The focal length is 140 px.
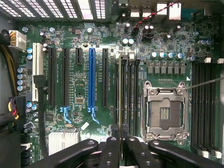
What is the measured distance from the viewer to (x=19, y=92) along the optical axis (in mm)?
212

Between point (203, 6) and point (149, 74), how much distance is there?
0.124 m

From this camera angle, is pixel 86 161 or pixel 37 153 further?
pixel 37 153

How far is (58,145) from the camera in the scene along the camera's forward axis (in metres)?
0.204

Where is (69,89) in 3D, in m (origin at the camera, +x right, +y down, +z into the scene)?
(-0.066, 0.006, 0.215)

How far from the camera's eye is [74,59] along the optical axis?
215 mm

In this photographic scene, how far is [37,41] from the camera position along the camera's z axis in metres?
0.213

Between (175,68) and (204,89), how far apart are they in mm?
62

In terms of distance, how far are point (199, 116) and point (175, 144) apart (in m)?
0.060

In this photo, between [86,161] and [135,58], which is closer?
[86,161]

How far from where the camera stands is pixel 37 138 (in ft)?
0.703

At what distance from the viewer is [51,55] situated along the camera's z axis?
0.207 meters

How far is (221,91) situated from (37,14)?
0.306m

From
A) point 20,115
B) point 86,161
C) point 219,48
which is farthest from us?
point 219,48

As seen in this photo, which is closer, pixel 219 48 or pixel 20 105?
pixel 20 105

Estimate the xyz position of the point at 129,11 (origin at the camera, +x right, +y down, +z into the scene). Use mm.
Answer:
(27, -113, 209)

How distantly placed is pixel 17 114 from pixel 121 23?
206mm

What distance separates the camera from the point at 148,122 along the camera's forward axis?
215 millimetres

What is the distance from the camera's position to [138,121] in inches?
8.55

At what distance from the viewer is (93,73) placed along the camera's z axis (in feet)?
0.675

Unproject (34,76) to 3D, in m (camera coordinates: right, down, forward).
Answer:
(-0.106, -0.013, 0.190)

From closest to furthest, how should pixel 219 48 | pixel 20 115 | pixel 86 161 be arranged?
1. pixel 86 161
2. pixel 20 115
3. pixel 219 48

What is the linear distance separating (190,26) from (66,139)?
0.265m
